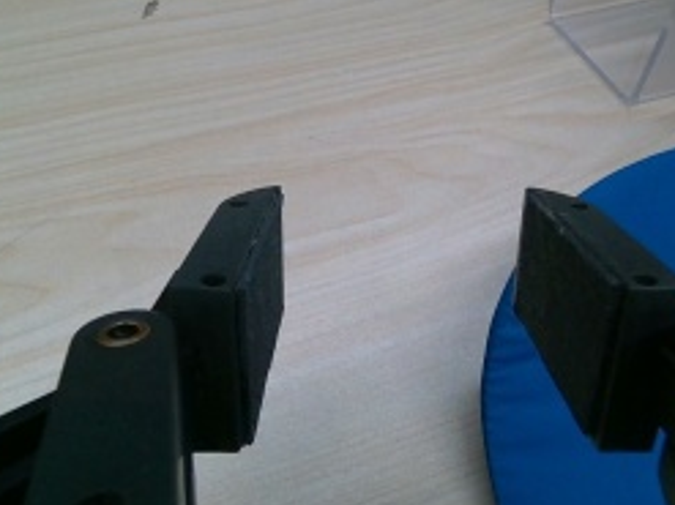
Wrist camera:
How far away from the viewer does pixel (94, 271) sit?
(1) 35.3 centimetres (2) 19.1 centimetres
2
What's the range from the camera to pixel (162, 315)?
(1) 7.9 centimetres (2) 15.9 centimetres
1
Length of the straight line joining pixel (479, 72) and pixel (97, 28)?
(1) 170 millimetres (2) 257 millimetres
1
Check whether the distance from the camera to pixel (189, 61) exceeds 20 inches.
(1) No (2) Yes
1
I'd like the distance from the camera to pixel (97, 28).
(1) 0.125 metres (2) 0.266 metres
2
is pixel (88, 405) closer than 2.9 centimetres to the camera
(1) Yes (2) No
2
